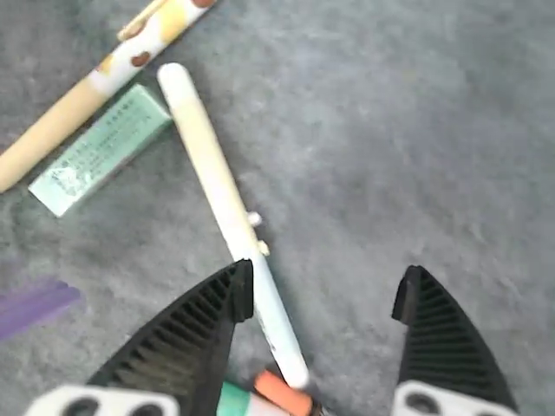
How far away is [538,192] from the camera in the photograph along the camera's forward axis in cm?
17.1

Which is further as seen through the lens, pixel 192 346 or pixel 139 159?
pixel 139 159

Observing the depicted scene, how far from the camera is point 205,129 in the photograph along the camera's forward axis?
0.500 ft

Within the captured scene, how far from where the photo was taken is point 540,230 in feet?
0.568

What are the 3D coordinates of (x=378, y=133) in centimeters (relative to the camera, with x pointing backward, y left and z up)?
(-16.5, -3.9, 3.2)

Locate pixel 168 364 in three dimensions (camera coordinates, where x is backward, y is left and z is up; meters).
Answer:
(-0.084, 0.025, -0.033)

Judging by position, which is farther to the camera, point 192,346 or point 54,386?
point 54,386

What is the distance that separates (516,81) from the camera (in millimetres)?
165

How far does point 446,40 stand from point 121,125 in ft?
0.439

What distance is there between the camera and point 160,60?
0.158 meters

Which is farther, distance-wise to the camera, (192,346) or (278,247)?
(278,247)

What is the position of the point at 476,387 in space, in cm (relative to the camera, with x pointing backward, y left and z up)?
(-8.0, -3.9, -3.7)

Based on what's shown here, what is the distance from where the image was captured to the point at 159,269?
0.555 ft

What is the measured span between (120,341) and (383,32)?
0.568 ft

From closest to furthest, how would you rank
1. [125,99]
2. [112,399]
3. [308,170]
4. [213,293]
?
[112,399] < [213,293] < [125,99] < [308,170]

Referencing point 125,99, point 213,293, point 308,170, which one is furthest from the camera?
point 308,170

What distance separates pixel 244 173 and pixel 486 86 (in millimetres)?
108

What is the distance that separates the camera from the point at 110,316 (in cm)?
17.1

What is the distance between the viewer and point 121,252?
0.168 meters

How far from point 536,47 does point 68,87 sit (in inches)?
7.63

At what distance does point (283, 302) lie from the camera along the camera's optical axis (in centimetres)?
17.3

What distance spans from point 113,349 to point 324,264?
3.97 inches

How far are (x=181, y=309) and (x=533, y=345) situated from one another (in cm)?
16.6
